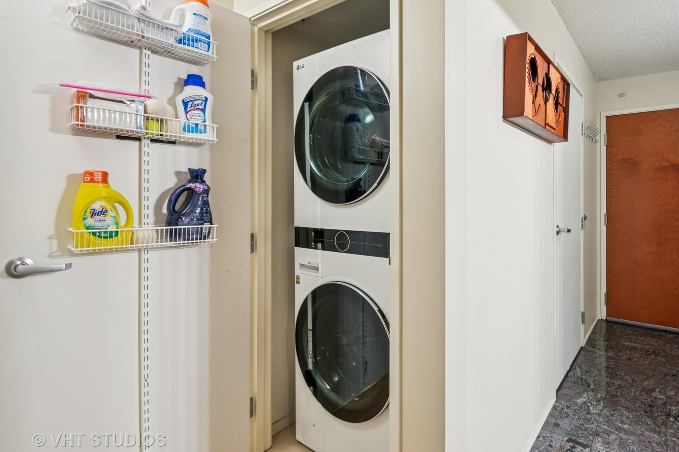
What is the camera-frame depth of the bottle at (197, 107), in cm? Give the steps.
Edges: (197, 74), (191, 133)
True size across the line of sight: about 23.6 cm
Size in pixels = sqrt((197 - 191)^2 + (133 - 74)^2) = 59 px
Focal length: about 330 px
Depth = focal length * true size / size in pixels = 330 * 23.6 / 59 = 132.0 cm
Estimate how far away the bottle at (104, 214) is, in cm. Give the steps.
Edges: (99, 170), (99, 248)
True size across the line of sight: about 26.1 cm
Size in pixels = 248 - 170 = 78 px
Depth = focal length * true size / size in pixels = 330 * 26.1 / 78 = 110.4 cm
